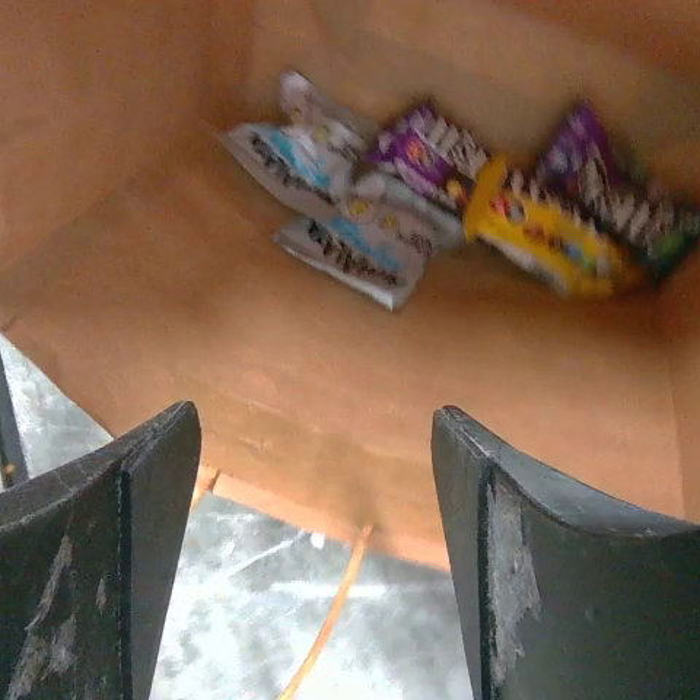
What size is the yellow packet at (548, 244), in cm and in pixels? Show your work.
Actual size ≈ 10.9 cm
Edge pixels: (474, 189), (615, 294)
Size in the image = √((615 - 474)² + (294 - 189)²) = 176 px
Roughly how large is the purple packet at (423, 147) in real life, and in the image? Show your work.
Actual size ≈ 6.2 cm
Edge pixels: (393, 128), (474, 180)
Size in the image = √((474 - 393)² + (180 - 128)²) = 96 px
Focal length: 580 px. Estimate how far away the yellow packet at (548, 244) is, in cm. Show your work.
Depth = focal length × actual size / size in the image = 580 × 10.9 / 176 = 35.9 cm
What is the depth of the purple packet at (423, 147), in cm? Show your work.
Depth = focal length × actual size / size in the image = 580 × 6.2 / 96 = 37.5 cm
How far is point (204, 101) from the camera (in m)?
0.356
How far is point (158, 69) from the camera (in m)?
0.296
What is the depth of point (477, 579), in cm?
10.3
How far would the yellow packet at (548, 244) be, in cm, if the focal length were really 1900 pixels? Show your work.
Depth = focal length × actual size / size in the image = 1900 × 10.9 / 176 = 117.7 cm
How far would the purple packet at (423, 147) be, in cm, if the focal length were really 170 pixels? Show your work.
Depth = focal length × actual size / size in the image = 170 × 6.2 / 96 = 11.0 cm
